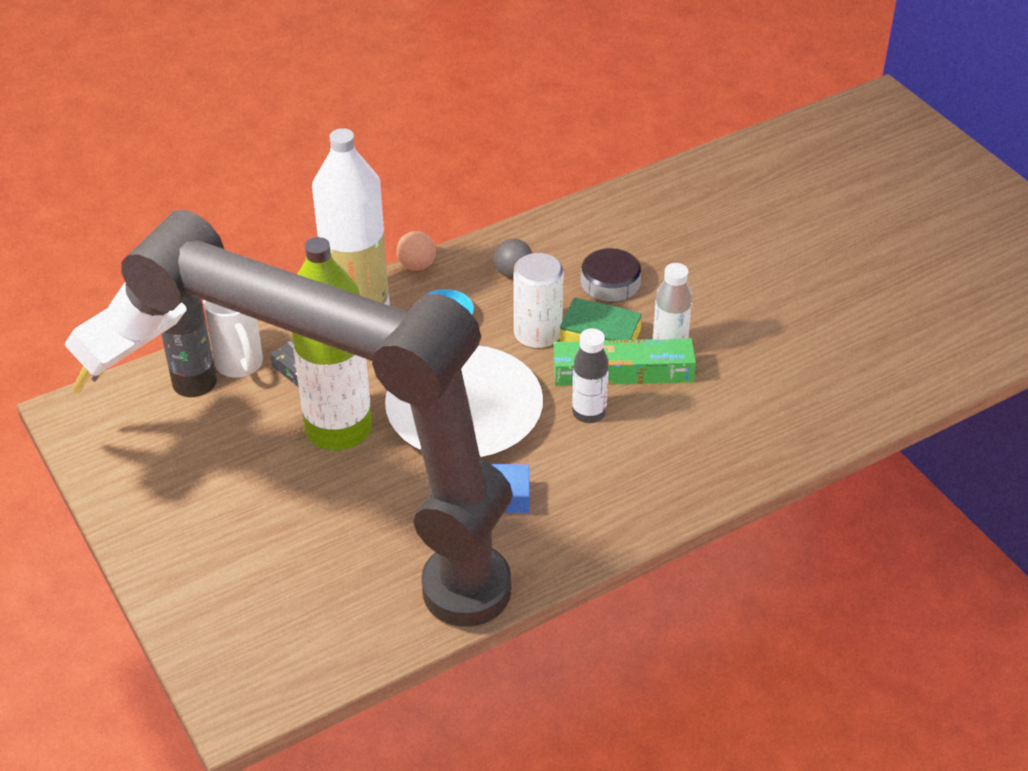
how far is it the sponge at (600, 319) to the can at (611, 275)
Approx. 0.1 metres.

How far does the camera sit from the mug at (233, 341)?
Approx. 2.2 metres.

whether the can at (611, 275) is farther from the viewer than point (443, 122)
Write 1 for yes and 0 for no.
0

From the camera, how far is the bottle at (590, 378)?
Approx. 2.1 metres.

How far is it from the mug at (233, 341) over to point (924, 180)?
Approx. 1.1 metres.

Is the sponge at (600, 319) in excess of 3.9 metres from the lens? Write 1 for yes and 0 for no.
0

